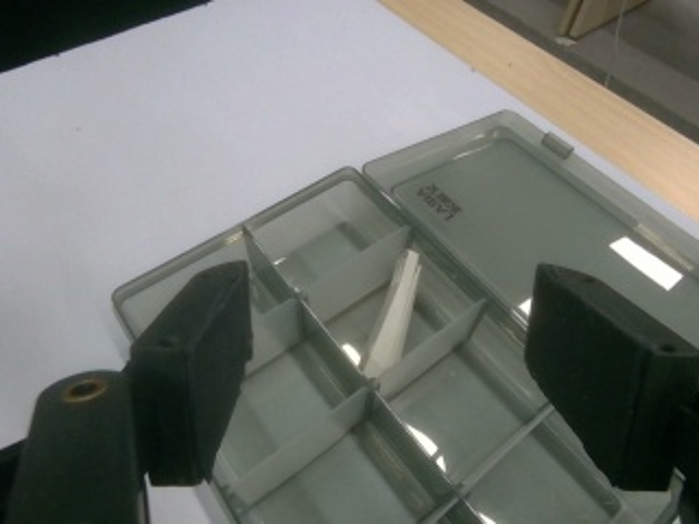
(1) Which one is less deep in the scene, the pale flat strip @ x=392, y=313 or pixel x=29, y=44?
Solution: pale flat strip @ x=392, y=313
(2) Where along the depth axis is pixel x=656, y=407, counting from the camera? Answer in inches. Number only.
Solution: 2.6
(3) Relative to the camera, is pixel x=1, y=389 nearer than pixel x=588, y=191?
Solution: yes
